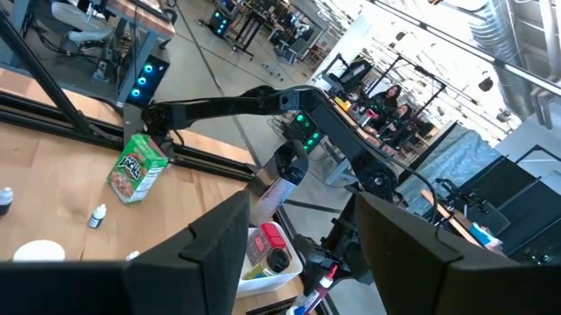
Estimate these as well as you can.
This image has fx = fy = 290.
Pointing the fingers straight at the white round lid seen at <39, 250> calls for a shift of 10.9in to the left and 6.1in down.
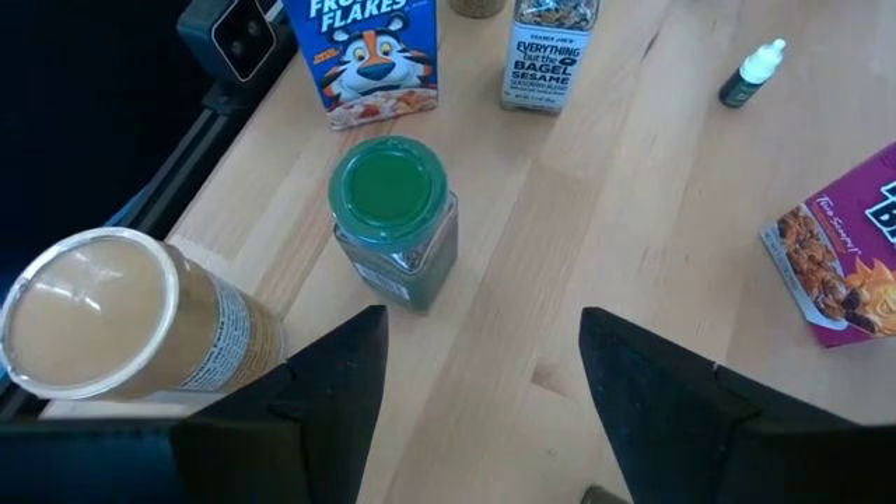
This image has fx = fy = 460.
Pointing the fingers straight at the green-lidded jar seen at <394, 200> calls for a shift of 1.2in to the left and 0.6in up.
